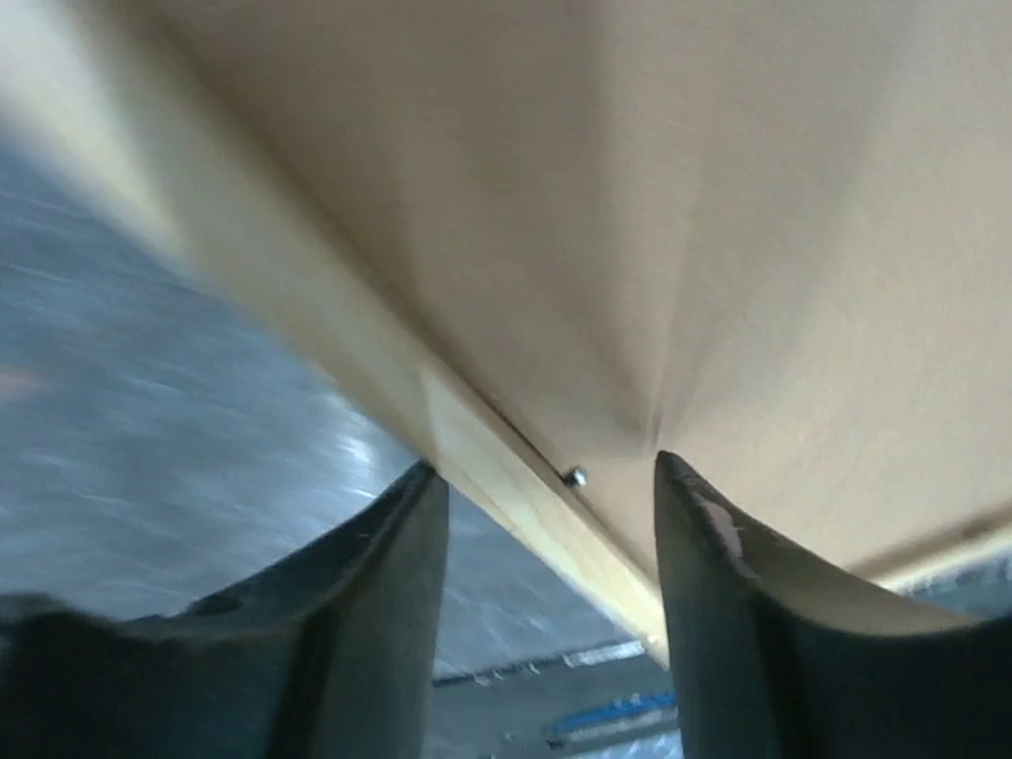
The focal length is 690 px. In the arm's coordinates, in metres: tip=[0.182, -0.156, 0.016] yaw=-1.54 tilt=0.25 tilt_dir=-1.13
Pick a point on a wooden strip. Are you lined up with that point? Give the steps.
Wooden strip: at (59, 67)
Where the gripper would land: (546, 444)
Error right in the picture ≈ -0.058 m
Error up in the picture ≈ 0.088 m
Picture right, in the arm's axes = (cos(yaw), sin(yaw)) = (cos(-1.54), sin(-1.54)) = (0.031, -1.000)
Picture up, in the arm's axes = (-sin(yaw), cos(yaw)) = (1.000, 0.031)
Move = error right * picture right + error up * picture up = -0.058 * (0.031, -1.000) + 0.088 * (1.000, 0.031) = (0.086, 0.061) m
New position = tip + move = (0.182, -0.156) + (0.086, 0.061) = (0.268, -0.095) m
Length of the move = sqrt(0.086^2 + 0.061^2) = 0.105 m
Lined up (within 0.02 m)? 0.105 >= 0.02, so no
